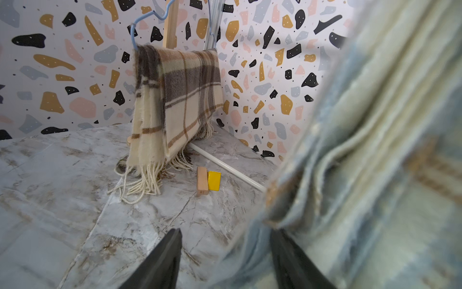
How far should I advance the hand so its fingertips are level with the brown plaid scarf at (178, 94)? 23.8 centimetres
how far to strafe and how far to raise or lower to aim at the brown plaid scarf at (178, 94) left by 9.1 centimetres, up by 3.0 centimetres
